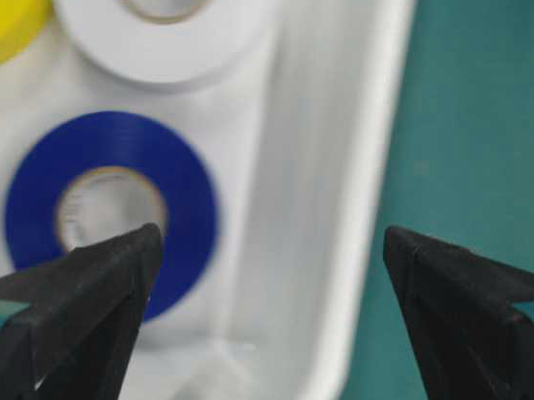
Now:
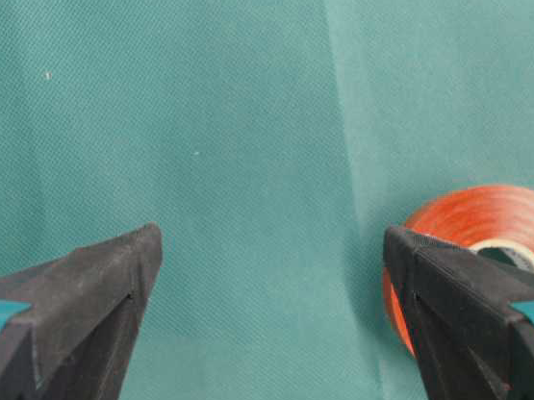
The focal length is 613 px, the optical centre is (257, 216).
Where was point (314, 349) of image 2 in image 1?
out of view
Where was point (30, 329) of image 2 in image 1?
on the gripper
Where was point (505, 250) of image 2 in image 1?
out of view
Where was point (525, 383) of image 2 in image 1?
on the gripper
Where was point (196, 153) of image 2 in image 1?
out of view
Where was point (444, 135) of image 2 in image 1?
out of view
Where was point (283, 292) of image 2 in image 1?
out of view
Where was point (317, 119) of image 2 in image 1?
out of view
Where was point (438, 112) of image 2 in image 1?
out of view
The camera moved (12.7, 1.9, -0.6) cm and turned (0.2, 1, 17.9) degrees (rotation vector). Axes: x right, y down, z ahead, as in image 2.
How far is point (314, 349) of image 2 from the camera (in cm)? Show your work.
Same point in image 1: out of view, so can't triangulate
Depth ≈ 23.5 cm
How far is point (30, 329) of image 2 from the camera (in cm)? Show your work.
Same point in image 1: it moves with the camera, so can't triangulate
Depth ≈ 9.2 cm
